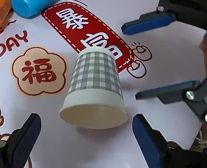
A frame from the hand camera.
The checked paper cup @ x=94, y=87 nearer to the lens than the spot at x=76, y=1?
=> Yes.
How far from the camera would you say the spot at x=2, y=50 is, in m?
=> 0.189
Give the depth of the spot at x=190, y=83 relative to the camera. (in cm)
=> 10.4
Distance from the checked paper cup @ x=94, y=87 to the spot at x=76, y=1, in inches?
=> 10.3
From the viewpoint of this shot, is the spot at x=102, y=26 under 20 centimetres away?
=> No.
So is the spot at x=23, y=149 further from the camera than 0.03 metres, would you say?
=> Yes.
